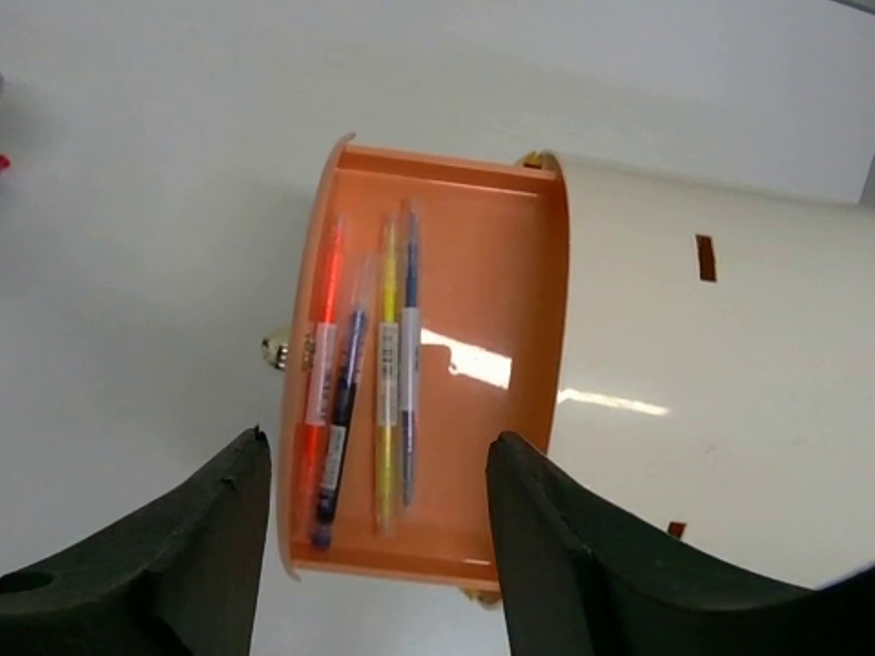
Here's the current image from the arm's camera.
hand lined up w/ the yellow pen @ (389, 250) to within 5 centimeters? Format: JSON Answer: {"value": false}
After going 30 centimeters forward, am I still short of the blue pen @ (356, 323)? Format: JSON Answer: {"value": false}
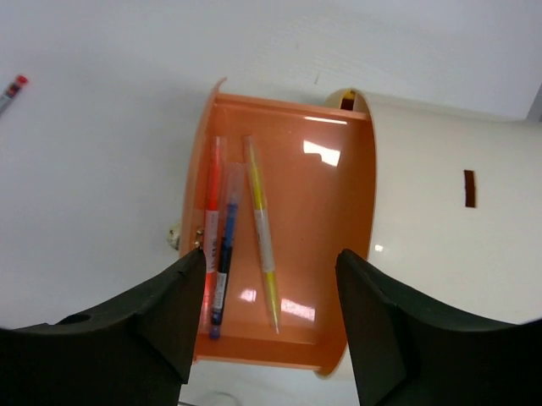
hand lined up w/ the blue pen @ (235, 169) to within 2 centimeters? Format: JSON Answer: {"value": false}
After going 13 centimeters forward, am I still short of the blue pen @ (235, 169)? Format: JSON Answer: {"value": false}
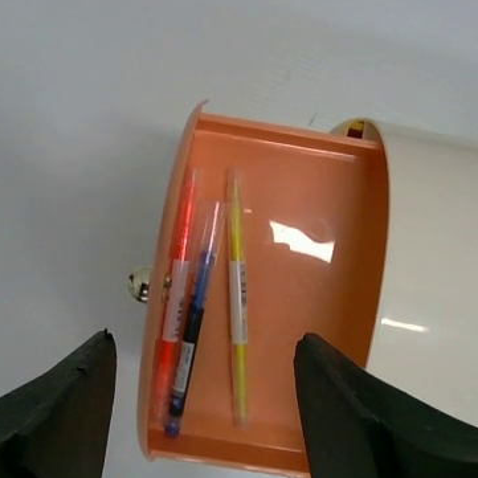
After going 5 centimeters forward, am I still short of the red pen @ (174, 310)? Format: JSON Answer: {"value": true}
